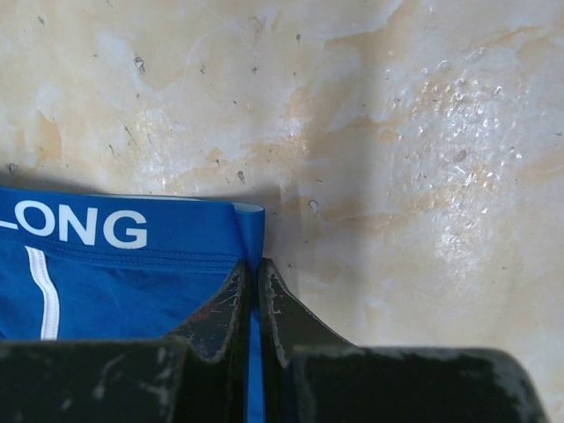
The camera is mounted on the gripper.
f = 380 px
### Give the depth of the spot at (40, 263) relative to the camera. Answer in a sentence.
The distance between the lens and the spot at (40, 263) is 17.6 centimeters.

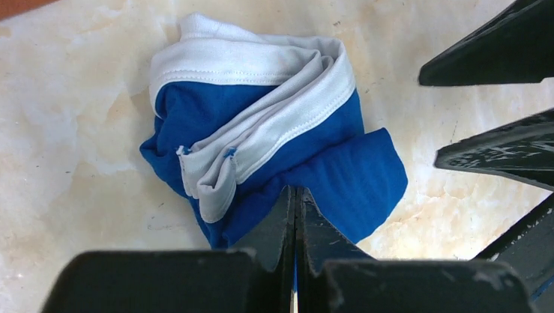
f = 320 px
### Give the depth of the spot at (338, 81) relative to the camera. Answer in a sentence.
The distance between the lens and the spot at (338, 81) is 14.7 centimeters.

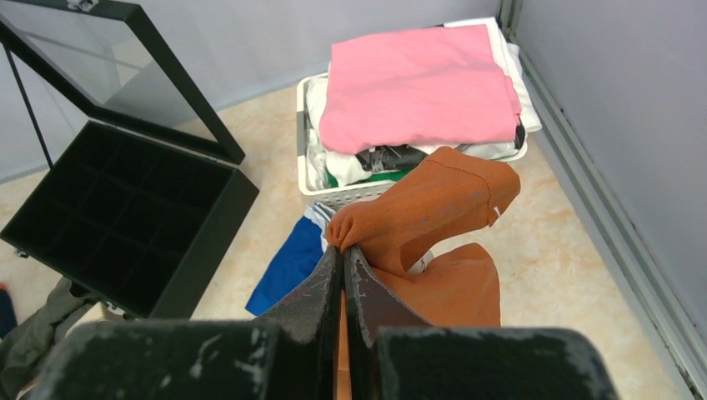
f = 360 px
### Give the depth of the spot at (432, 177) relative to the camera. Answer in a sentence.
The distance between the lens and the spot at (432, 177) is 16.6 centimeters.

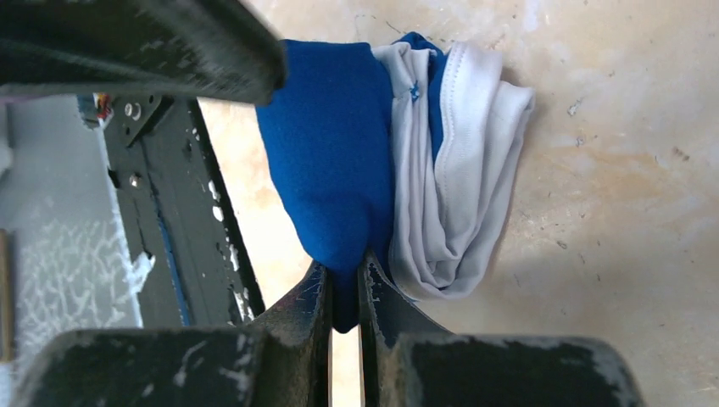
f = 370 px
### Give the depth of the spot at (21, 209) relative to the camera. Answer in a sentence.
The distance between the lens and the spot at (21, 209) is 44.9 centimeters.

